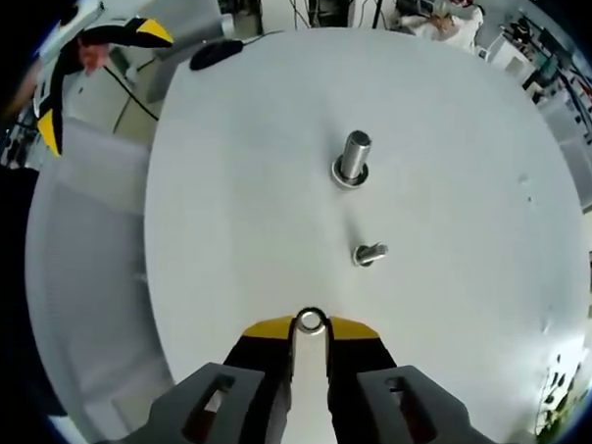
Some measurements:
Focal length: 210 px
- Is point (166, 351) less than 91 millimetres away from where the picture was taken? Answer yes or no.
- no
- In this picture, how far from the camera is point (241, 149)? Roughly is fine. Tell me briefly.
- 226 millimetres, roughly.
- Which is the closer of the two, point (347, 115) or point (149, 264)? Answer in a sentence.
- Point (149, 264) sits closer.
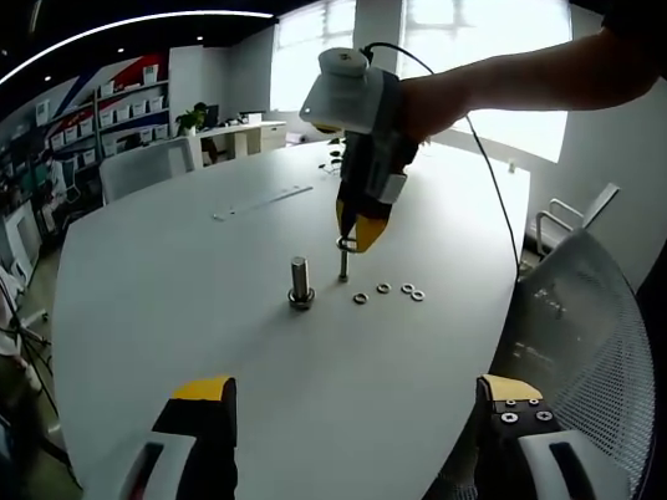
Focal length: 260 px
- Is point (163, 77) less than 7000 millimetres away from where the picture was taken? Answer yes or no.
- yes
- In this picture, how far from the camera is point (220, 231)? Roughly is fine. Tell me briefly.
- 516 millimetres, roughly.
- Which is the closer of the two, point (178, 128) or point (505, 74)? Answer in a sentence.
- Point (505, 74) sits closer.
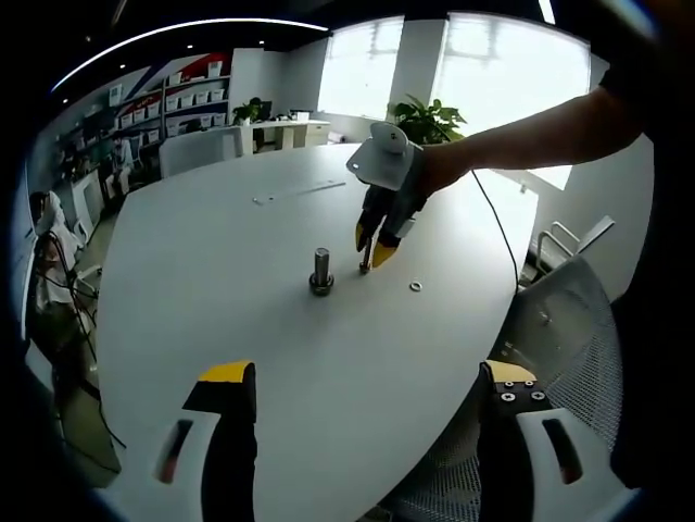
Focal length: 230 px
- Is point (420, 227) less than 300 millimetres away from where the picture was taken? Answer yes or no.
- no
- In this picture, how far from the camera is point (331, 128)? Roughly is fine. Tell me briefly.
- 3628 millimetres, roughly.
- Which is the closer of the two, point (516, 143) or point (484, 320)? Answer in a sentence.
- Point (516, 143) sits closer.
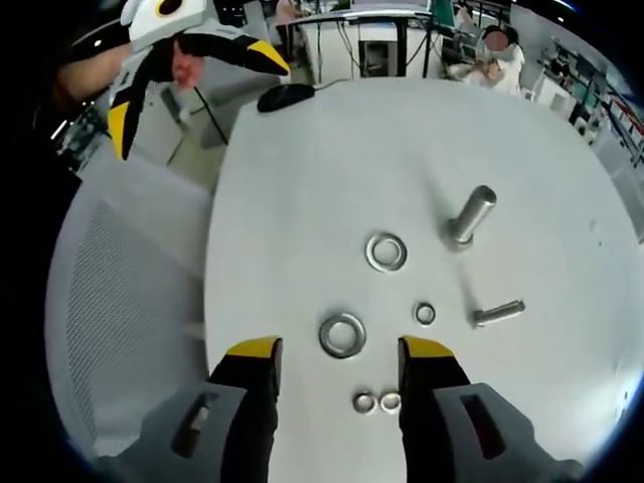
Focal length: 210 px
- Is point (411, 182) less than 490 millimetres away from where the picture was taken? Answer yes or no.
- yes
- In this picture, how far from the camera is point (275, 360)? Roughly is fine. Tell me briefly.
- 84 millimetres, roughly.
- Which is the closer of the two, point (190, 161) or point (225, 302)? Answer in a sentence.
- Point (225, 302) sits closer.
